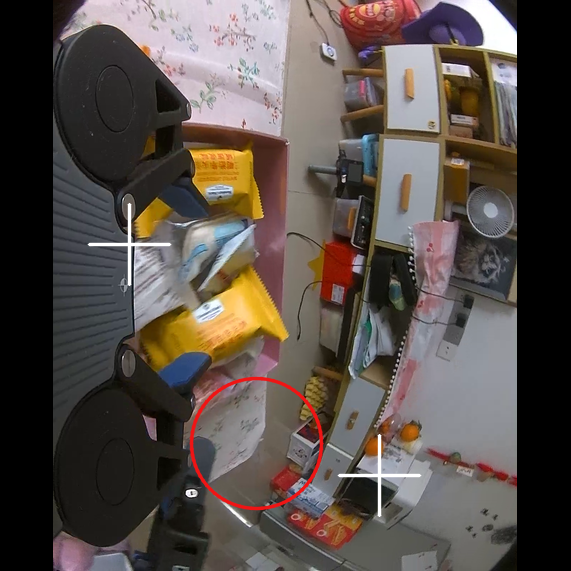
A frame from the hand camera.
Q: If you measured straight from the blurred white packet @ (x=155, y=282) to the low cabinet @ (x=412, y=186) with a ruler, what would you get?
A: Approximately 0.822 meters.
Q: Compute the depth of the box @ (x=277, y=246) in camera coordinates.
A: Approximately 0.263 meters.
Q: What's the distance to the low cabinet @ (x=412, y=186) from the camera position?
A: Approximately 0.715 meters.
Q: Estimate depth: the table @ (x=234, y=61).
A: Approximately 0.195 meters.
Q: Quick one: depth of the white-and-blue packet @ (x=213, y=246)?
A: Approximately 0.202 meters.
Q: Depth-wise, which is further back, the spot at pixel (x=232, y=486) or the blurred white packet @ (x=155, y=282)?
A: The spot at pixel (x=232, y=486).
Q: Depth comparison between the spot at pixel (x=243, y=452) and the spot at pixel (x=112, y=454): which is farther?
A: The spot at pixel (x=243, y=452).
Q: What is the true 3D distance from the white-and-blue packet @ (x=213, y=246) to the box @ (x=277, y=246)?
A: Approximately 0.080 meters.
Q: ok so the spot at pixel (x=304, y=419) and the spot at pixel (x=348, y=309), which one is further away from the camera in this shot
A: The spot at pixel (x=304, y=419).
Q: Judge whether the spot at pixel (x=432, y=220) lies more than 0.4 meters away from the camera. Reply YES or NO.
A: YES.
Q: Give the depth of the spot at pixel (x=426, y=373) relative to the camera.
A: Approximately 1.052 meters.
